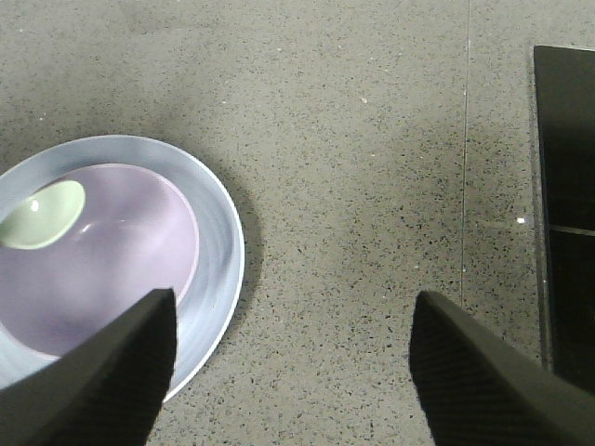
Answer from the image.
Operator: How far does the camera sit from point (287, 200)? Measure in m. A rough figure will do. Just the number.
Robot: 0.38
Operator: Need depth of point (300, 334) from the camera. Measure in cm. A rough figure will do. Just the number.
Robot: 33
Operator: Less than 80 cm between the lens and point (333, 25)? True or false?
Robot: True
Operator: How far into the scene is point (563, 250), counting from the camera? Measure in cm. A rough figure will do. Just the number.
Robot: 35
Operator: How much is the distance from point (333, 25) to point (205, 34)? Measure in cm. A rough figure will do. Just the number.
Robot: 13
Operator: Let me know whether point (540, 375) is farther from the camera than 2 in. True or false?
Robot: True
